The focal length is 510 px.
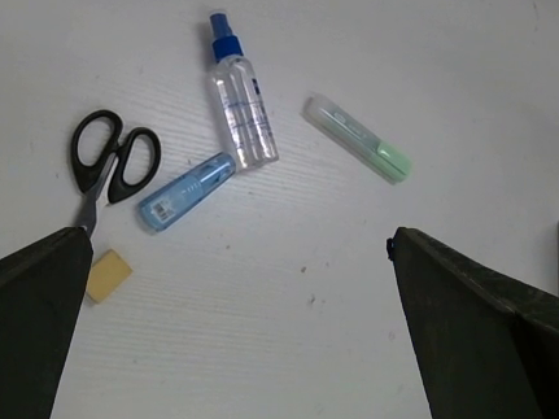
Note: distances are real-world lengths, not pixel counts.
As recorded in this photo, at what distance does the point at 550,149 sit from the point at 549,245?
0.116 meters

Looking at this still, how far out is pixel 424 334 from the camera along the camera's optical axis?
12.7 cm

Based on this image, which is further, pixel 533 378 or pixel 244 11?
pixel 244 11

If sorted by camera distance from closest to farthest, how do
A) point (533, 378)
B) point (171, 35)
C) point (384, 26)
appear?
point (533, 378) < point (171, 35) < point (384, 26)

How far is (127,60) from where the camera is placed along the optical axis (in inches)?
14.80

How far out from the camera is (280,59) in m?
0.442

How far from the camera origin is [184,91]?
0.395 metres

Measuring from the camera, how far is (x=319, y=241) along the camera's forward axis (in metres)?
0.440

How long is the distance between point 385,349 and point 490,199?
0.684 feet

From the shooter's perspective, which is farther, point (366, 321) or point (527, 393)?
point (366, 321)

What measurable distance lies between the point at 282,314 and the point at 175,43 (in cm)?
23.4

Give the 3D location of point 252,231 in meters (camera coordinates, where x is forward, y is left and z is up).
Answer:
(0.410, 0.022, -0.017)

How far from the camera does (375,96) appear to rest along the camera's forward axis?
0.489 m

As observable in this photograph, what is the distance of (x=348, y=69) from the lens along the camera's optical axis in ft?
1.564

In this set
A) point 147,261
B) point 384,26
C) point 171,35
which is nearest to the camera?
point 147,261

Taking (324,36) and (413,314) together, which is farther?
(324,36)

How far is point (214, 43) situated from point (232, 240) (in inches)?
6.18

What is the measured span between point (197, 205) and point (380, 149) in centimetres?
18.0

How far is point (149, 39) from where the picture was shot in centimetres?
38.6

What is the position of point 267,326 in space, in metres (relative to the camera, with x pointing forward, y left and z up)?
(0.407, 0.010, -0.092)

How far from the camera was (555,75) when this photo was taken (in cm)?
63.3

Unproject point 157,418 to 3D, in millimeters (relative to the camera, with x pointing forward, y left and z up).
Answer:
(359, 86, -146)

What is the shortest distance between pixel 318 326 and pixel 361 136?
17.1 cm
